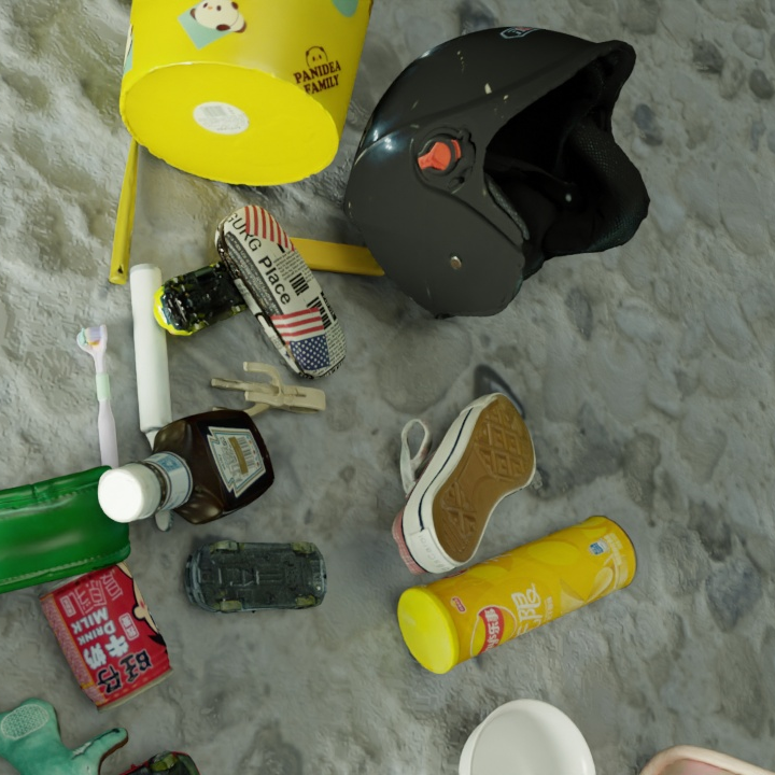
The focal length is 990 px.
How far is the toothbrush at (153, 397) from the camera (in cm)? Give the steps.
Edges: (144, 264), (163, 531)
True size across the view ~ 21.5 cm
Size in the image = sqrt((163 - 144)**2 + (531 - 264)**2) = 268 px
Depth = focal length * true size / size in the image = 990 * 21.5 / 268 = 79.4 cm
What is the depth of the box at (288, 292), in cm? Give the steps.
Edges: (230, 214), (333, 370)
True size across the view ~ 16.2 cm
Size in the image = sqrt((333 - 230)**2 + (370 - 214)**2) = 187 px
Depth = focal length * true size / size in the image = 990 * 16.2 / 187 = 85.8 cm
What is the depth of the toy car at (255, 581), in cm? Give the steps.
Edges: (183, 576), (326, 576)
True size across the view ~ 11.2 cm
Size in the image = 326 - 183 = 143 px
Depth = focal length * true size / size in the image = 990 * 11.2 / 143 = 77.5 cm
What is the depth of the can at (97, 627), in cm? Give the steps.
Edges: (78, 576), (137, 694)
True size across the view ~ 9.4 cm
Size in the image = sqrt((137 - 78)**2 + (694 - 576)**2) = 132 px
Depth = focal length * true size / size in the image = 990 * 9.4 / 132 = 70.5 cm
